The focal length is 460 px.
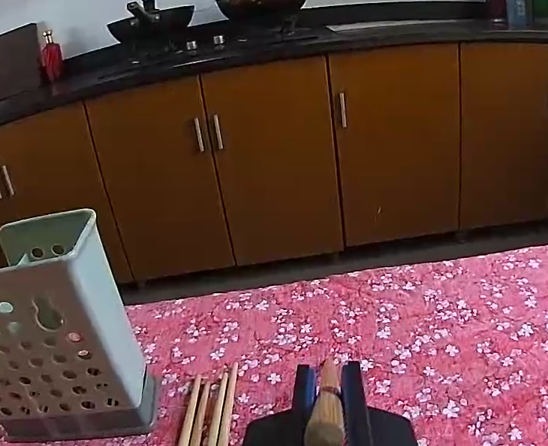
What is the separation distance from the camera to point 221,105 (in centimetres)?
133.3

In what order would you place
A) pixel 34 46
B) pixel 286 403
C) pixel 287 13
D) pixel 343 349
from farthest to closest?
1. pixel 34 46
2. pixel 287 13
3. pixel 343 349
4. pixel 286 403

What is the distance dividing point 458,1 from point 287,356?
6.105ft

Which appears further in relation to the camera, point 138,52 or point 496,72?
point 138,52

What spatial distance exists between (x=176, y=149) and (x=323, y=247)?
1.897ft

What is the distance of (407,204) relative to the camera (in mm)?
1483

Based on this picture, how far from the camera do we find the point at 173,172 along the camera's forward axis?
1.415 meters

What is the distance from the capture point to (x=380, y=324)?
13.64 inches

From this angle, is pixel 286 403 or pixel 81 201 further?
pixel 81 201

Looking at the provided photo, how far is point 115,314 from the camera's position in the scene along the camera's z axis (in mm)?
270

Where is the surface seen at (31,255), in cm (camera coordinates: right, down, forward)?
(-16.0, 1.8, 27.5)

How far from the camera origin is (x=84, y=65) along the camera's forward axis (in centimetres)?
176.0

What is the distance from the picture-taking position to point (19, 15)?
1.665 metres

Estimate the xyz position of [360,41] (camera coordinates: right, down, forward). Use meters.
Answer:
(0.239, -0.529, 1.262)

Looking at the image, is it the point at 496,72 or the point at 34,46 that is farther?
the point at 34,46

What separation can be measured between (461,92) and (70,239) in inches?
52.25

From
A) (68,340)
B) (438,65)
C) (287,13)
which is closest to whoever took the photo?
(68,340)

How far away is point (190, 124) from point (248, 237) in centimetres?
41.4

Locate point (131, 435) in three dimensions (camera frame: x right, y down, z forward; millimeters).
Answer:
(-99, 139, 278)

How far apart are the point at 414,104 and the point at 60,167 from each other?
112.9cm

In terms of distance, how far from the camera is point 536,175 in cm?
143.6

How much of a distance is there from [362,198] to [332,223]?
0.419ft

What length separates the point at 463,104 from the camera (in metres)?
1.333
